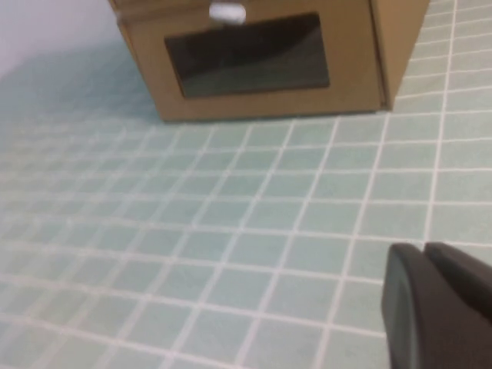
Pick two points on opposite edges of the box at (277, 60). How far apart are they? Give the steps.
Actual span ≈ 29.7 cm
Edges: (135, 60), (407, 60)
Span in the image = 407 − 135 = 272 px
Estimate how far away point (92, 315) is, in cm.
35.8
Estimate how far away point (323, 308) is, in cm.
30.0
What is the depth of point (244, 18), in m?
0.438
